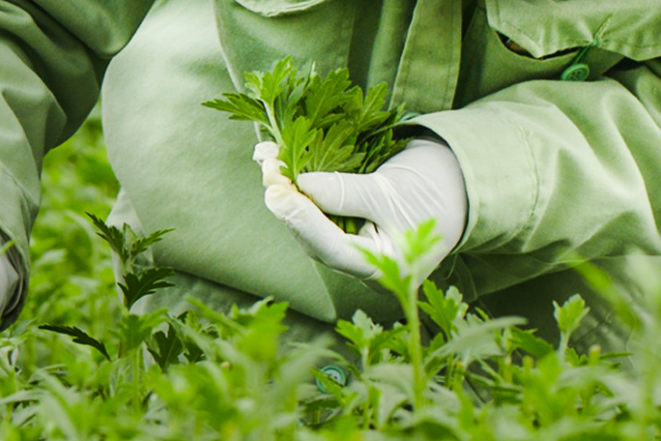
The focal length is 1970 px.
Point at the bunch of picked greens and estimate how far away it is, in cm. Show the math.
Pixel: (316, 123)
Edges: (222, 94), (395, 153)
Apparent size = sqrt((395 - 222)**2 + (153 - 94)**2) = 183 px
Actual size ~ 12.4 cm
Depth = focal length * actual size / apparent size = 1970 * 12.4 / 183 = 133.5 cm
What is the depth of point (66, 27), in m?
1.61
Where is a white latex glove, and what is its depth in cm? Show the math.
Pixel: (371, 201)
Edges: (267, 208), (468, 203)
Apparent size = sqrt((468 - 267)**2 + (208 - 203)**2) = 201 px
Actual size ~ 13.7 cm
Depth = focal length * actual size / apparent size = 1970 * 13.7 / 201 = 134.3 cm
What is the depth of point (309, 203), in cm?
132.5
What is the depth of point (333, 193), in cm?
132.5
